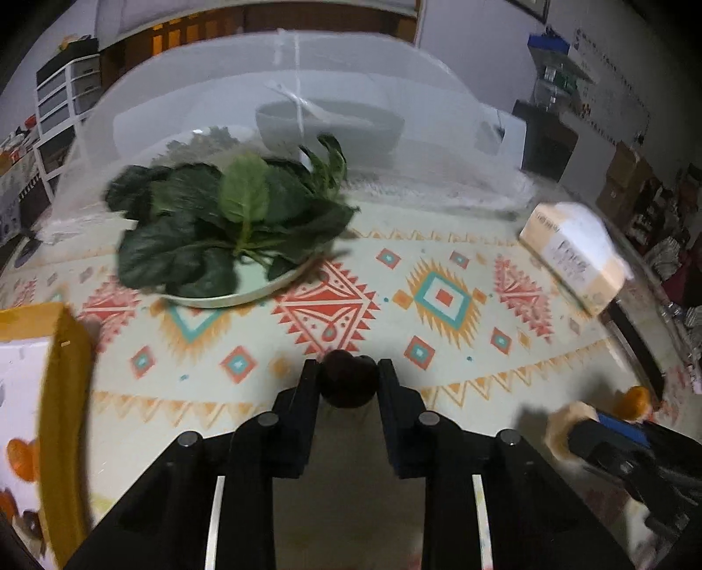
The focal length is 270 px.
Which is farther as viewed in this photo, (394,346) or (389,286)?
(389,286)

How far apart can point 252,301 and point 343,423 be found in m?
0.102

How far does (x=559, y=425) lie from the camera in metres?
0.136

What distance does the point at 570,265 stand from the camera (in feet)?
0.726

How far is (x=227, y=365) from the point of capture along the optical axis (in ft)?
0.484

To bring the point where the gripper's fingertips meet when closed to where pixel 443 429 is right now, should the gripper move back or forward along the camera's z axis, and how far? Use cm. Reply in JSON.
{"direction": "back", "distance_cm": 6.2}

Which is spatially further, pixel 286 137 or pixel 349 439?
pixel 286 137

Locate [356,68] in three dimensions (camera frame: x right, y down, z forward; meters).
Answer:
(0.011, -0.297, 0.256)

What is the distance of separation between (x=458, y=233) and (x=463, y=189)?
0.213 ft

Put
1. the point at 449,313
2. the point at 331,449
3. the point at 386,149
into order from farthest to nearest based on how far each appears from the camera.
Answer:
the point at 386,149, the point at 449,313, the point at 331,449

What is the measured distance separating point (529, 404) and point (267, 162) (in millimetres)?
255

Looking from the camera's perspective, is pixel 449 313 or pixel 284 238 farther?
pixel 449 313

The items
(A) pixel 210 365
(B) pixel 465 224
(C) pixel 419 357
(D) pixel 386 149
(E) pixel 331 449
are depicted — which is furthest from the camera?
(B) pixel 465 224

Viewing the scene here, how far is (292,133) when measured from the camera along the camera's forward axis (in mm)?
222

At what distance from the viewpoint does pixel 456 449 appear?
6.1 cm

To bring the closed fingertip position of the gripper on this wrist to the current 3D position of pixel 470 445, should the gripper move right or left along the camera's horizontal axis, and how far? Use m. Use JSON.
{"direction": "right", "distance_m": 0.037}

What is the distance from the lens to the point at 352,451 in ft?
0.411

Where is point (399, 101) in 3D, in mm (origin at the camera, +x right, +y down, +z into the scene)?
(66, -247, 272)

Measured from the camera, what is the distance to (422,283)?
211 millimetres

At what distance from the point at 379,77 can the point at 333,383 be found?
35.5cm

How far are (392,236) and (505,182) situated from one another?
0.184 m

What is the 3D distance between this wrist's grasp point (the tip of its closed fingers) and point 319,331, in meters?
0.047

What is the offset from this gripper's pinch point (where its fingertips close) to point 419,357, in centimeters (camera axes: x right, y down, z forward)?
(4.6, 0.4, 3.7)

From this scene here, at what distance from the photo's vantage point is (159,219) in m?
0.135

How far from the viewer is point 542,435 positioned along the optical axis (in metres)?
0.132

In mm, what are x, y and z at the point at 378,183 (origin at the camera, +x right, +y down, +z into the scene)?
(33, -126, 278)
